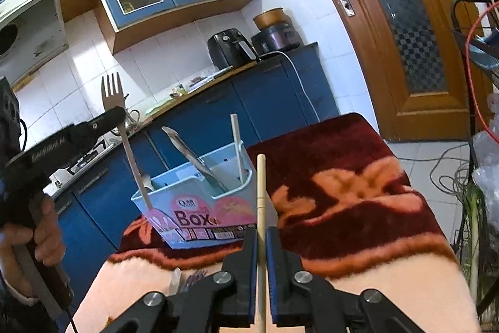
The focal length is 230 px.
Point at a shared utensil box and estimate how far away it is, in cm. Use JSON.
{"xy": [191, 213], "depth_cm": 28.2}
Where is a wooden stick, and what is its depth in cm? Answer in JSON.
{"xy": [261, 162], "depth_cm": 16.1}
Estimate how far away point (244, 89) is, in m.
1.049
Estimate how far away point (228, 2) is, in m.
1.207
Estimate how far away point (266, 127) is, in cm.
115.8
